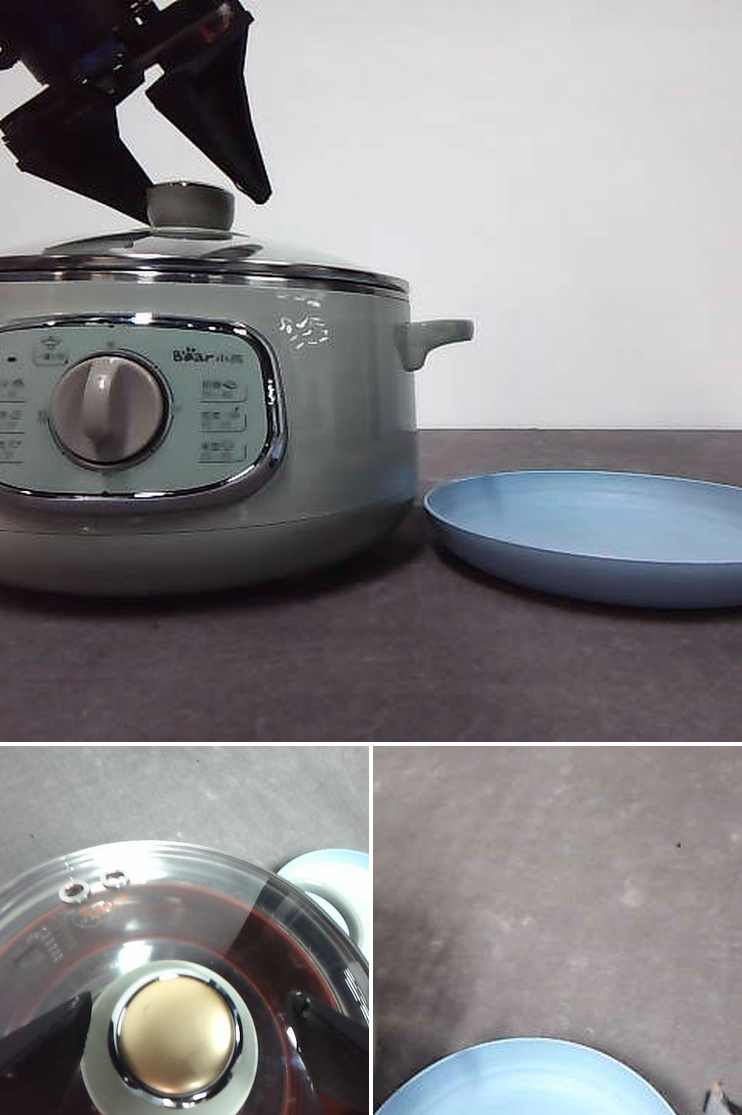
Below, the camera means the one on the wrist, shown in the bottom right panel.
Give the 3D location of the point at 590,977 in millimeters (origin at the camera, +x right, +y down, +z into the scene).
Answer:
(21, 31, 454)

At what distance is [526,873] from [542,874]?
0.044 feet

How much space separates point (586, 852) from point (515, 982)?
12.2cm

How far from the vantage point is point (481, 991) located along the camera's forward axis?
46.4cm

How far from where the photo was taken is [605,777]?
57.4 cm

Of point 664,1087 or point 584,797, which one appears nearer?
point 664,1087

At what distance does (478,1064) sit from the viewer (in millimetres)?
407

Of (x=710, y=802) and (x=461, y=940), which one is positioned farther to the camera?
(x=710, y=802)

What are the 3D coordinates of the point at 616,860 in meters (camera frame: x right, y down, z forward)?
(0.043, -0.051, 0.514)

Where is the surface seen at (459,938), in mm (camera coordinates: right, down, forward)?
(-70, 6, 497)

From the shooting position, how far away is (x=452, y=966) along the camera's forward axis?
482 millimetres

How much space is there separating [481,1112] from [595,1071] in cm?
7.3

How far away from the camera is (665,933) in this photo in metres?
0.46

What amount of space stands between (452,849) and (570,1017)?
7.69 inches

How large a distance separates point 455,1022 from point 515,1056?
2.54 inches

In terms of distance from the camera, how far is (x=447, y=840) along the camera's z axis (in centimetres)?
56.8

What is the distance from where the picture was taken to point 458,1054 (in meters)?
0.41

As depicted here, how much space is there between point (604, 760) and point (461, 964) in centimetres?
22.2

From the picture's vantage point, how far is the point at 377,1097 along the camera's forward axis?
1.399ft

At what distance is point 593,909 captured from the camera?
48.9cm

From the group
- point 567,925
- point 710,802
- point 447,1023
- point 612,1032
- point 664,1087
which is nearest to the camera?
point 664,1087

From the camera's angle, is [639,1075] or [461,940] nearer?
[639,1075]

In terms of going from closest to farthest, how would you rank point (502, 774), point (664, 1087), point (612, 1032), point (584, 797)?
point (664, 1087), point (612, 1032), point (584, 797), point (502, 774)
